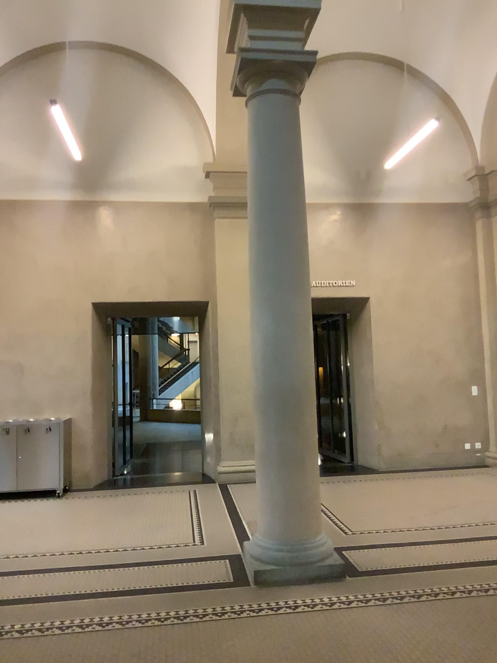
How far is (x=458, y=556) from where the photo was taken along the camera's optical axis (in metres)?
4.45

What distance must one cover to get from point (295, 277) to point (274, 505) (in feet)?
6.00

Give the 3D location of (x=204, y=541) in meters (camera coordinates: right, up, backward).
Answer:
(-0.39, -1.97, -4.99)

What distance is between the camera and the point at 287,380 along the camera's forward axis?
14.4 ft

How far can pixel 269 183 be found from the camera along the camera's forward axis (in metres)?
4.57

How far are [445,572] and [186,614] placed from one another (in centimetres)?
198

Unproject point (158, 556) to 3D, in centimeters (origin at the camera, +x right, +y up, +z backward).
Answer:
(-75, -195, -461)

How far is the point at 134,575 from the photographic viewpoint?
4242mm

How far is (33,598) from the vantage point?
3807 millimetres

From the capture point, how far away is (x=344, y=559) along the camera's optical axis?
4.48 m

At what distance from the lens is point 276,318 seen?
4453 millimetres

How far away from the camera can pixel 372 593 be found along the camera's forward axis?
12.5 feet

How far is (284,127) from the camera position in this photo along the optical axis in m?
4.64

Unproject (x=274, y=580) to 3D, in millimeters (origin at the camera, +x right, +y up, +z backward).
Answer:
(201, -1902, -4086)
